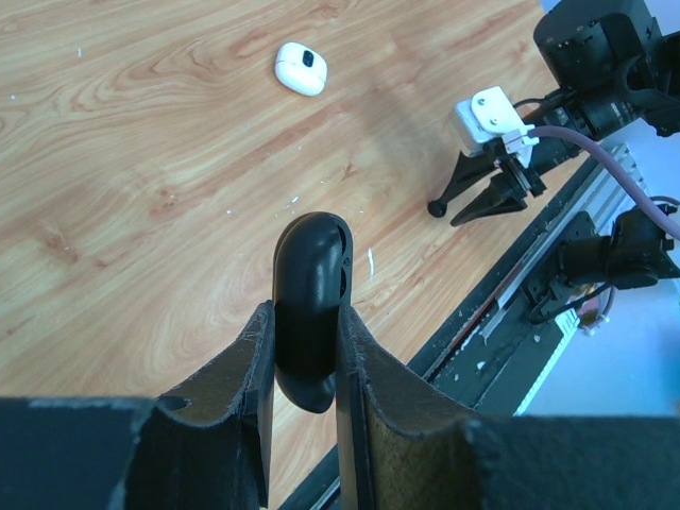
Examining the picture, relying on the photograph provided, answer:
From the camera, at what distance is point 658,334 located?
0.796 metres

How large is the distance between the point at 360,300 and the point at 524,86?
0.442 meters

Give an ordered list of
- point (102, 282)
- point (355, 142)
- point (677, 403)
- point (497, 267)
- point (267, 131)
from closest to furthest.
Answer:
point (102, 282) < point (267, 131) < point (355, 142) < point (497, 267) < point (677, 403)

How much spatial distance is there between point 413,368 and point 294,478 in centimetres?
17.2

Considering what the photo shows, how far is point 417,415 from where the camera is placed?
6.9cm

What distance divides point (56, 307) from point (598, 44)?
45.4 centimetres

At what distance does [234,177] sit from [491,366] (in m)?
0.377

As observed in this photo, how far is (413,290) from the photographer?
1.696 feet

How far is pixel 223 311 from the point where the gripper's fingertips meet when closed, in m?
0.263

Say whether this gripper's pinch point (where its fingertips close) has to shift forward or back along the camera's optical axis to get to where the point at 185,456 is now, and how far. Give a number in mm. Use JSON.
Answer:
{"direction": "back", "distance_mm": 103}

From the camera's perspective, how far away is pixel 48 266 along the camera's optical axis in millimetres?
325

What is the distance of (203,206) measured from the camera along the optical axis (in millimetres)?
398

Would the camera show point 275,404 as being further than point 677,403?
No

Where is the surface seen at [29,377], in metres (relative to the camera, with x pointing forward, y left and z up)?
(0.309, 0.220, -0.087)

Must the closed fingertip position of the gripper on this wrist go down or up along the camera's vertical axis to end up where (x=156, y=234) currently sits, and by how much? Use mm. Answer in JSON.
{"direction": "up", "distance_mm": 36}

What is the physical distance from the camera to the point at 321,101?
484 millimetres

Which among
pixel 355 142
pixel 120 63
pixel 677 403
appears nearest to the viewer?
pixel 120 63

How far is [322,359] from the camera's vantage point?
141 millimetres

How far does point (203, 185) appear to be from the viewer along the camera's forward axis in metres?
0.400

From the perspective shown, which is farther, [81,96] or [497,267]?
[497,267]

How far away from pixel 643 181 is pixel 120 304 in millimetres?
891

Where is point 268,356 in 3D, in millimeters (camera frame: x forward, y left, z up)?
(107, 17, -24)

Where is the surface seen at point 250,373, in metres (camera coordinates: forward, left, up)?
(0.089, 0.018, -0.023)

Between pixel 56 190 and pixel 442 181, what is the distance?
41.2 centimetres

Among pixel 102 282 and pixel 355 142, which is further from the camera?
pixel 355 142

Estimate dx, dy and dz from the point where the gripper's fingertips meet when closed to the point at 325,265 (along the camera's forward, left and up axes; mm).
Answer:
(-11, -6, 16)

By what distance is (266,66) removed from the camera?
1.487ft
